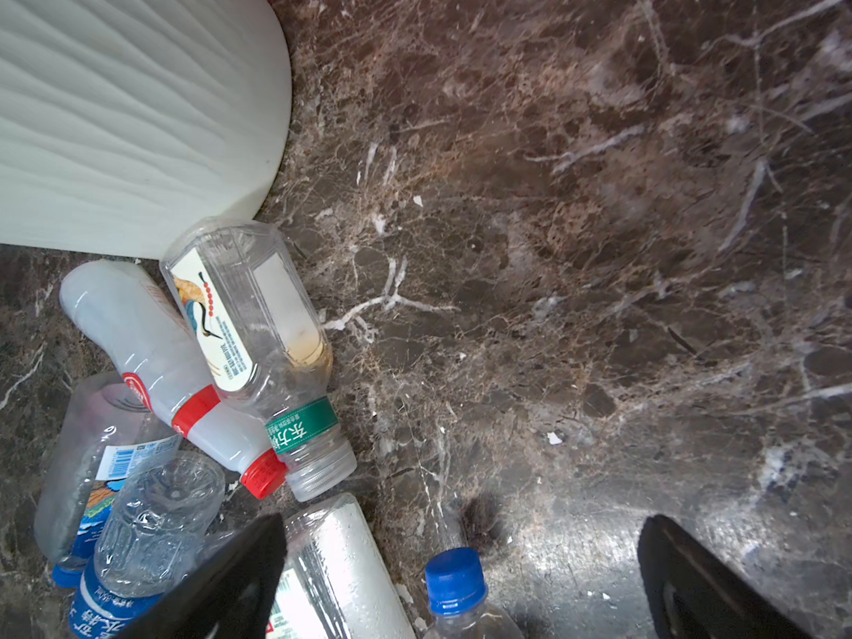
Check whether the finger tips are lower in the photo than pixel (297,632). No.
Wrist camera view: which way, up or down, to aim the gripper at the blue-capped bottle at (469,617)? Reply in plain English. Down, in the camera frame.
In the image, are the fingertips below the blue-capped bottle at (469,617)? No.
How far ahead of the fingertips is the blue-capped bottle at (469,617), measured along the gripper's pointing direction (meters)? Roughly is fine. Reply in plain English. It's 0.04 m.
